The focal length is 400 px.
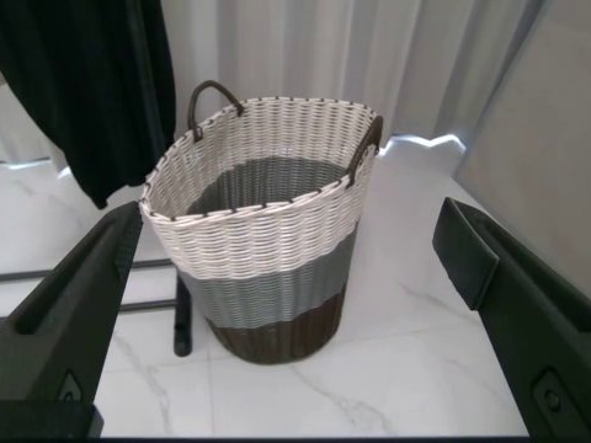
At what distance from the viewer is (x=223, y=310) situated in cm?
70.0

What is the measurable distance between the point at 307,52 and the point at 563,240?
937 mm

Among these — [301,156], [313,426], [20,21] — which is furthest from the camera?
[301,156]

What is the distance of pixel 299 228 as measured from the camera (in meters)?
0.587

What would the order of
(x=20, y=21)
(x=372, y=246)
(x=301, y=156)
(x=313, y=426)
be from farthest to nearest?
(x=372, y=246) > (x=301, y=156) > (x=313, y=426) > (x=20, y=21)

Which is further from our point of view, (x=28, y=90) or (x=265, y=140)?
(x=265, y=140)

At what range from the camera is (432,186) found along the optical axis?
57.03 inches

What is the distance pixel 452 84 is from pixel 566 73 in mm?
484

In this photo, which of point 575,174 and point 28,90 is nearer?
point 28,90

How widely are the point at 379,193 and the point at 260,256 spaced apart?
867 millimetres

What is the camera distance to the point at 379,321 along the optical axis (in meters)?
0.970

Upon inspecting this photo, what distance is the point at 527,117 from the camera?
122.0cm

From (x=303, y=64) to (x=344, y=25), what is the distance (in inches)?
6.87

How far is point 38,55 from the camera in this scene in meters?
0.521

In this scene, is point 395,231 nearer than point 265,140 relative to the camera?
No

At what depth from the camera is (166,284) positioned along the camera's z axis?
39.70 inches

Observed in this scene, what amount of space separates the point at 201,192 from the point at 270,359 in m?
0.377

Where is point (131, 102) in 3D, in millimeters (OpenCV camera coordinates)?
(-280, -202, 653)

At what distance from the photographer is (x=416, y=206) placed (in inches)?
52.90

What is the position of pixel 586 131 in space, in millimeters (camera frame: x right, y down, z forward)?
(728, -228, 1063)

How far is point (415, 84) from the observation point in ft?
4.962

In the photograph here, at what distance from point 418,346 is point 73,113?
842mm

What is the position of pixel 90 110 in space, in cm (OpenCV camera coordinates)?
(-33.4, -18.2, 61.7)
